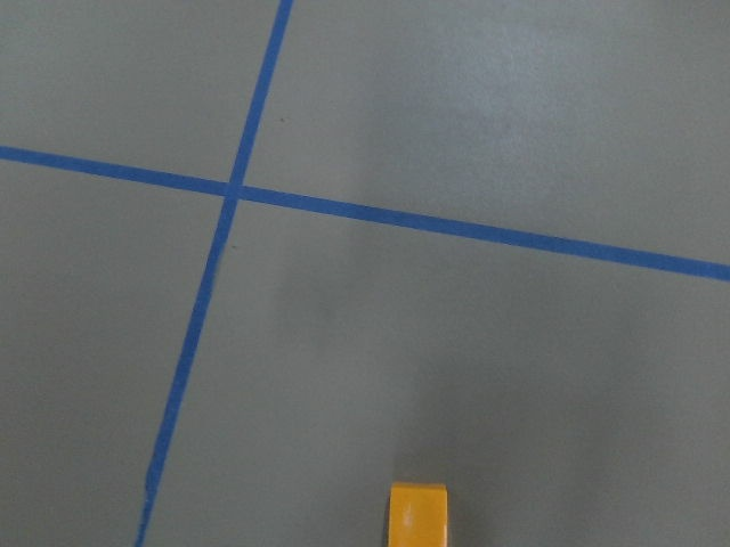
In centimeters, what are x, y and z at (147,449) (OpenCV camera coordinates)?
(-13.6, 11.1, 32.9)

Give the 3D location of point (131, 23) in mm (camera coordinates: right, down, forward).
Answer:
(-175, -185, 392)

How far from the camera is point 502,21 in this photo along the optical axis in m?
0.36

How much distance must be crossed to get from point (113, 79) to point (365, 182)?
0.671ft

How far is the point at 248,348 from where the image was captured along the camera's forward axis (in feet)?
1.10

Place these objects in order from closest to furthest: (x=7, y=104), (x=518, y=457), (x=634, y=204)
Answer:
(x=518, y=457) < (x=634, y=204) < (x=7, y=104)

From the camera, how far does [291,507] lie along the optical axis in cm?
31.3

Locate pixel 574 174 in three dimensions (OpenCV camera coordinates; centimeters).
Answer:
(13.2, -6.2, 33.6)

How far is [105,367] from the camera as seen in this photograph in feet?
1.12

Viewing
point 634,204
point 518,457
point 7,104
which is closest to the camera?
point 518,457

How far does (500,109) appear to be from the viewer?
350 mm

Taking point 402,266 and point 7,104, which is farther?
point 7,104

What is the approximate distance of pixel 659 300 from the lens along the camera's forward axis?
31.6 cm

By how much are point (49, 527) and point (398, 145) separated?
0.33 m

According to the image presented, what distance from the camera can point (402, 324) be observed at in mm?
328

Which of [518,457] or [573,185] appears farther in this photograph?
[573,185]

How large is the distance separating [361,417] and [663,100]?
0.916ft

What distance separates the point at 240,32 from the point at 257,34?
0.043 ft

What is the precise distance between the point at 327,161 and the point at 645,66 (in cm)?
21.8

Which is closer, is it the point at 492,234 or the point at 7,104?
the point at 492,234

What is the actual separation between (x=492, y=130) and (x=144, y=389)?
0.921 feet

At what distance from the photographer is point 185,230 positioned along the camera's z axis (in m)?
0.35

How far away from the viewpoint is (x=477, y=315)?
0.33 m
